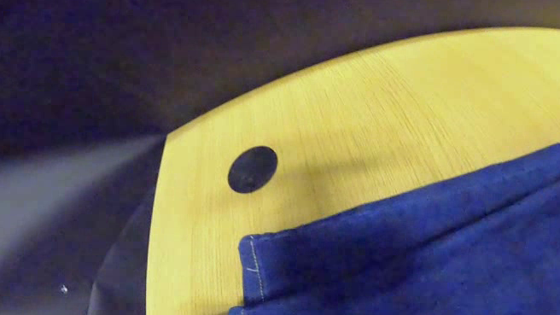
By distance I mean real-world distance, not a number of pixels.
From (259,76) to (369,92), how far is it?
0.457 feet

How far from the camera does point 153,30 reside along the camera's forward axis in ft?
0.73

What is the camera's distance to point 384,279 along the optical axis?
16.8 centimetres

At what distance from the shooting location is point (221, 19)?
0.24 meters

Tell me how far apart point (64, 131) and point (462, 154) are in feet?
1.54

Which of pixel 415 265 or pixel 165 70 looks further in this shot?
pixel 165 70

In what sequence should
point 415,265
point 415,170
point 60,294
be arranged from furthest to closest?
point 60,294 → point 415,170 → point 415,265

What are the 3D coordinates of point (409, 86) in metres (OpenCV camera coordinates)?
(0.149, -0.102, 0.289)

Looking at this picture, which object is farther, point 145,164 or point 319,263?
point 145,164

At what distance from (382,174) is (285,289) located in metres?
0.14

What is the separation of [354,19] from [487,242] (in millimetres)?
283

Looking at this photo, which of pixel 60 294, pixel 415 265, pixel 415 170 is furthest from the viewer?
pixel 60 294

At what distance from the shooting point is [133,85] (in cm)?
28.7

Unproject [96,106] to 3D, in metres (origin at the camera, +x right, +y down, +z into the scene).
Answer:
(-0.230, -0.088, 0.289)

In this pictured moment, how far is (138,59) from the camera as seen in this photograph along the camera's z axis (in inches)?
9.92

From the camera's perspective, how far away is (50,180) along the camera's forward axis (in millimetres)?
309

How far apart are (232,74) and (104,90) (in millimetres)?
159

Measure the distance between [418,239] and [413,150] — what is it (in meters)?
0.10

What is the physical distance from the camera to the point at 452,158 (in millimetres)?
216

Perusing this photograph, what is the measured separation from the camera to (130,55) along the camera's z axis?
0.24 metres

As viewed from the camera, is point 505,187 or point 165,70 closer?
point 505,187

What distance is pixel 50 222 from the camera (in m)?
0.34

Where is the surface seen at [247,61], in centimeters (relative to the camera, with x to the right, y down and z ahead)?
(-3.9, -13.4, 31.2)
